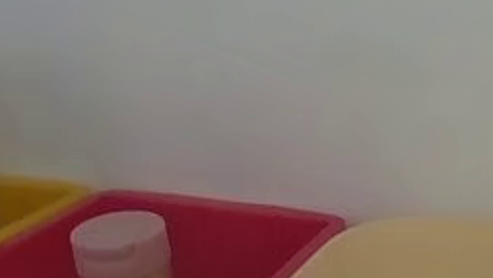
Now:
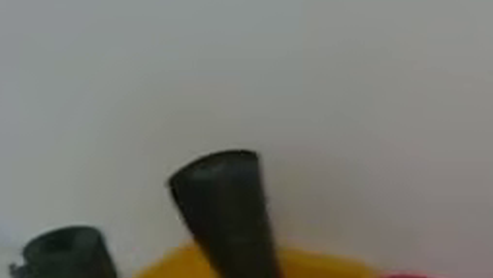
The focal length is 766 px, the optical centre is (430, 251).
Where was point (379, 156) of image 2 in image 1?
[86, 62]
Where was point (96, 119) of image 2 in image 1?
out of view
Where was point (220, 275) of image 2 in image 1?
out of view
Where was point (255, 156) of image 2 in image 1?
out of view
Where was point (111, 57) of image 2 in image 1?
out of view
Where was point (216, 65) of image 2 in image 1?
out of view
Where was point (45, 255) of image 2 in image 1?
out of view
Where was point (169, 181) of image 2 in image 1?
out of view
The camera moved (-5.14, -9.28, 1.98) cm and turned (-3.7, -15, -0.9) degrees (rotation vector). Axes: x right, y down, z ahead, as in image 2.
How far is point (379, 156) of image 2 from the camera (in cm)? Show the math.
Same point in image 1: (86, 62)
Lens distortion: small
With the camera's turn undone = (86, 62) rotated by (3.7, 15, 0.9) degrees = (306, 21)
Disparity in y = 21 - 156 = -135 px
Pixels from centre = 21 - 251 = -230 px
Depth = (focal length × move down - pixels from centre × move ahead) / disparity = (766 × (-9.28) - (-230) × 1.98) / (-135) = (-7108.48 - (-455.4)) / (-135) = -6653.08 / (-135) = 49.3 cm
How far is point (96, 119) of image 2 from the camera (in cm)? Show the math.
Same point in image 1: out of view, so can't triangulate
Estimated depth ≈ 61.5 cm
